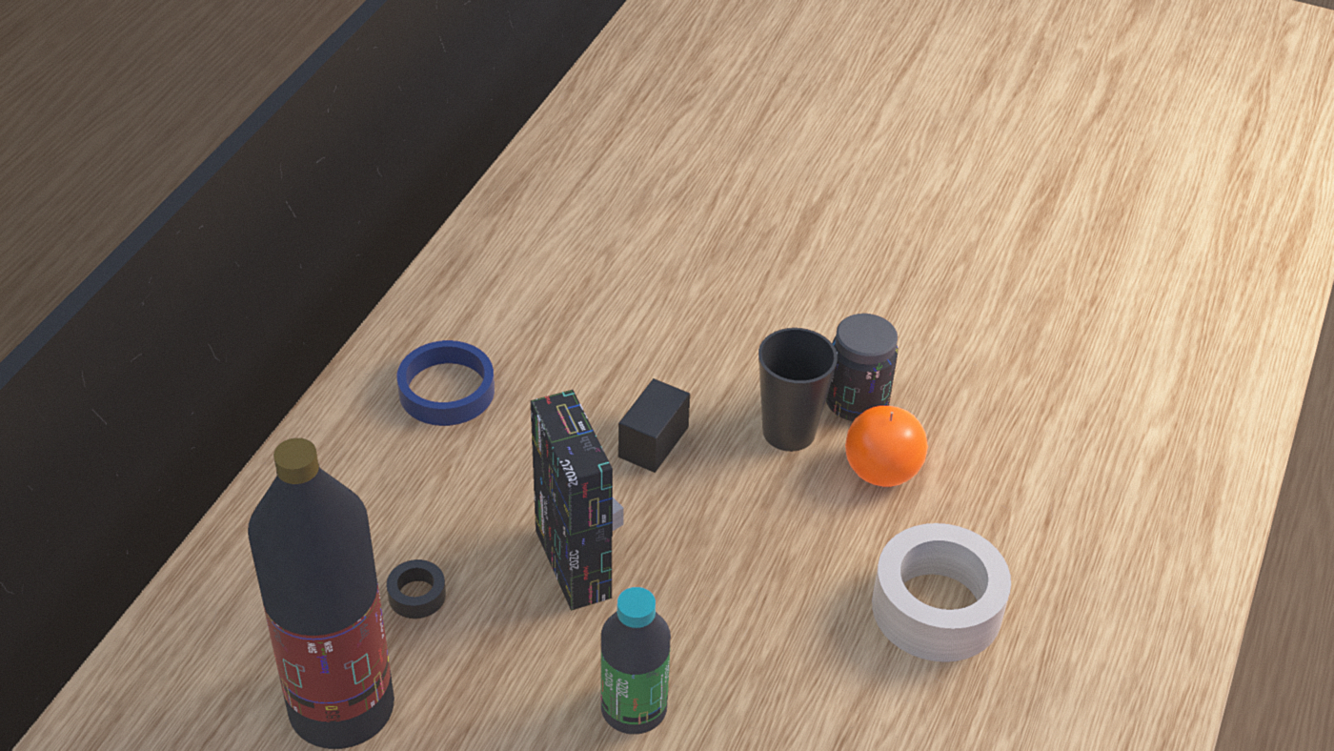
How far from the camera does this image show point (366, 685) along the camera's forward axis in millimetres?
1399

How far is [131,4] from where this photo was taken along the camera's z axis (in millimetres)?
3763

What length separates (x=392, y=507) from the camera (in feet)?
5.321

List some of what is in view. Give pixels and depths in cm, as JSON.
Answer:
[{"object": "box", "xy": [654, 425], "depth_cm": 163.5}, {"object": "cup", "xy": [794, 399], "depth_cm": 162.1}]

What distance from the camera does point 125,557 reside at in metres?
1.721

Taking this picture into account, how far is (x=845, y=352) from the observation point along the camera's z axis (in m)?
1.653

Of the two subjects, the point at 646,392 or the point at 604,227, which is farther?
the point at 604,227

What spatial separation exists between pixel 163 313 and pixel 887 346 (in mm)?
677

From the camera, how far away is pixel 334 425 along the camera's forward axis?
1.691 metres

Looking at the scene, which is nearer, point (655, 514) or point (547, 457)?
point (547, 457)

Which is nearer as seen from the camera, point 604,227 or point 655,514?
point 655,514

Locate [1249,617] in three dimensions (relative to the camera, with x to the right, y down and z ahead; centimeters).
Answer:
(88.9, 36.9, 269.5)

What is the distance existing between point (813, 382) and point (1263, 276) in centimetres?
58.2

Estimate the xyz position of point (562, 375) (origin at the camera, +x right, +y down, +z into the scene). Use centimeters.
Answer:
(-10.3, 0.0, 174.7)

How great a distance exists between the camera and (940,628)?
1484 mm

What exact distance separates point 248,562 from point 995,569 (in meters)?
0.658

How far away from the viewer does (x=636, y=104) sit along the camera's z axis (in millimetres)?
2061

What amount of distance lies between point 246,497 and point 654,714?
1.473 ft
